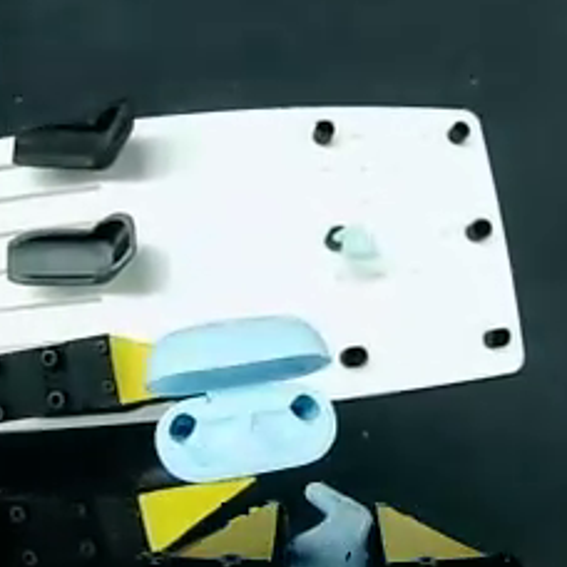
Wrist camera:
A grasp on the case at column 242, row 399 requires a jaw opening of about 1.6 inches.
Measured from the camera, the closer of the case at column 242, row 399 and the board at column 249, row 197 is the case.
